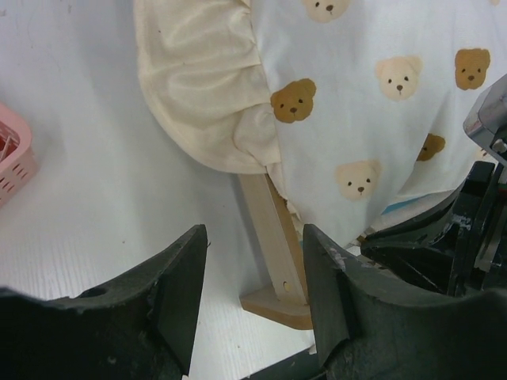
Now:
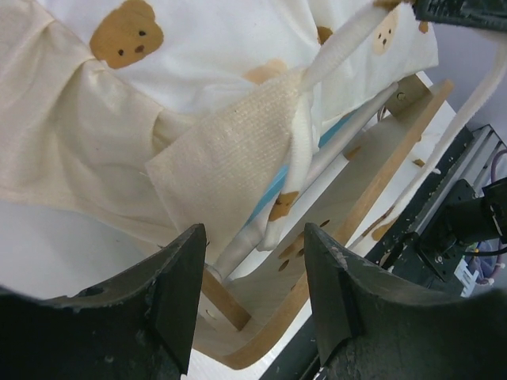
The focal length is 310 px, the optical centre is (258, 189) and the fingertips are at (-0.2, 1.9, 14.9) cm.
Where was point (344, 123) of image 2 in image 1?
[424, 197]
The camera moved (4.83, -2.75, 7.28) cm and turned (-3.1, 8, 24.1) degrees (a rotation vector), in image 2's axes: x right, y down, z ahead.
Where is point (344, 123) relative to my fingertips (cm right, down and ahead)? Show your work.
Same point in image 1: (424, 197)
Lens distortion: too large to triangulate
Estimated depth ≈ 30.9 cm
Right of the camera = (x − centre x) × depth / focal length = (344 − 258) × 30.9 / 310 = 8.6 cm
Down from the camera = (y − centre y) × depth / focal length = (123 − 189) × 30.9 / 310 = -6.6 cm
From the fingertips = (right, down, depth) − fingertips = (8.6, -6.6, 30.9) − (-0.2, 1.9, 14.9) = (8.8, -8.5, 16.0) cm
Between the fingers? no
